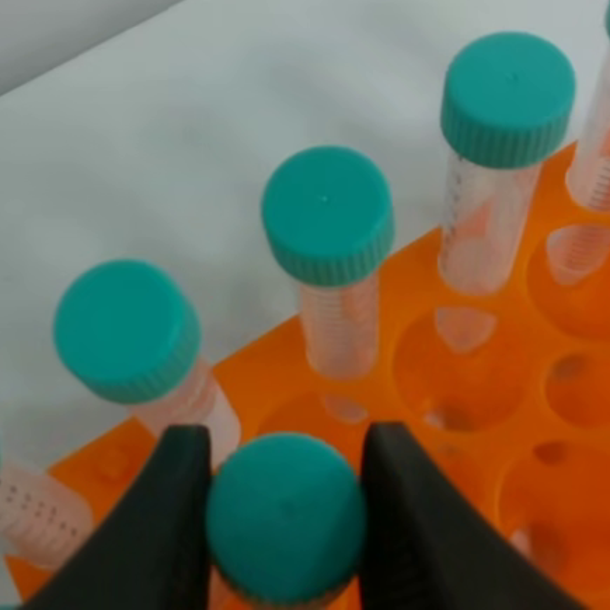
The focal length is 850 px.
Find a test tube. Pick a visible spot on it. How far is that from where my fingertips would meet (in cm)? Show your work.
Where the fingertips would meet: pixel (289, 485), depth ≈ 12.4 cm
Test tube: pixel (288, 527), depth ≈ 10.6 cm
Forward = object depth - fingertip depth = 10.6 - 12.4 = -1.8 cm
Right of the fingertips ≈ -0.1 cm
Down from the fingertips ≈ 0.1 cm
Total distance = √(forward² + right² + down²) = √((-1.8)² + (-0.1)² + 0.1²) = 1.8 cm
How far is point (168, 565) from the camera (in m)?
0.09
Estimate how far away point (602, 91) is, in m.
0.17
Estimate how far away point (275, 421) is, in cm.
18.0
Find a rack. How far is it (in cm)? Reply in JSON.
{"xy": [596, 414], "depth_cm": 17.8}
